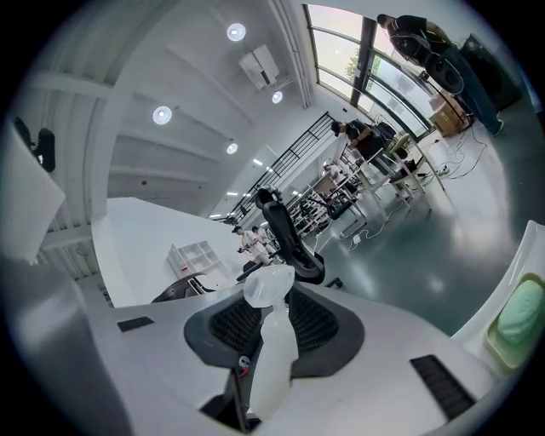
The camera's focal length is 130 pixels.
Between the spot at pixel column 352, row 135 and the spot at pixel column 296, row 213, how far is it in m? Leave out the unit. 4.55
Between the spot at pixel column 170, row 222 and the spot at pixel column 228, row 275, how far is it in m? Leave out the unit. 1.91
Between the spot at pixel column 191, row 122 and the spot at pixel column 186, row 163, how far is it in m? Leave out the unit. 1.90
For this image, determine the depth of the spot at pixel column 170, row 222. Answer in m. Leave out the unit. 2.62
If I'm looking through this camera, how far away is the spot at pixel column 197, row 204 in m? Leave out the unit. 6.76
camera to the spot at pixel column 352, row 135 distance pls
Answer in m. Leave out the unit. 1.59
